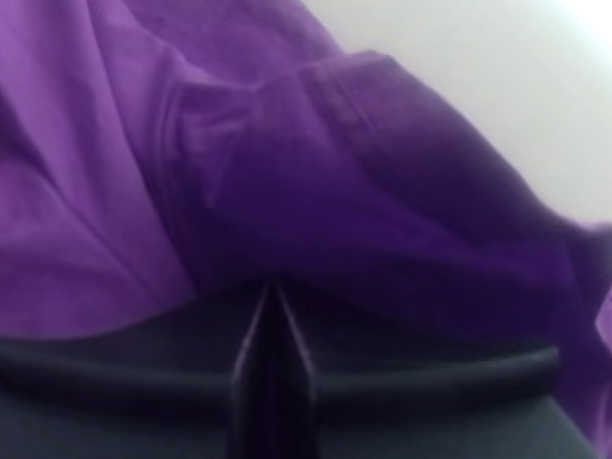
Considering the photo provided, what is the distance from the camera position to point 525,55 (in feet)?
0.631

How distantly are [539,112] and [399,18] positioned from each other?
0.283ft

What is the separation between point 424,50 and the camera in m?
0.174

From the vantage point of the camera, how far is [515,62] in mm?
188

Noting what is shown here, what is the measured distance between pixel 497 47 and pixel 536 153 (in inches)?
2.55

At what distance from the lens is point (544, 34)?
0.206 meters

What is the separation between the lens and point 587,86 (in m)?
0.200

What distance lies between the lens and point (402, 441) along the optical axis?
0.038 meters

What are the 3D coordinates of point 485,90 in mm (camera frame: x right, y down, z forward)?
(87, -64, 175)

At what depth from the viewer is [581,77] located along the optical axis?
0.661ft

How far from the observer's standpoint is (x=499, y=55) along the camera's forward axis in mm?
186

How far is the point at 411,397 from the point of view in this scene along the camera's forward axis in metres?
0.041

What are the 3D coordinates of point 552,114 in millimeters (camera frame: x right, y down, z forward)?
(131, -56, 182)

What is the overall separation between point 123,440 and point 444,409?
0.034 m

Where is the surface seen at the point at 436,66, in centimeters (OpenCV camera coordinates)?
(6.2, -7.3, 17.2)
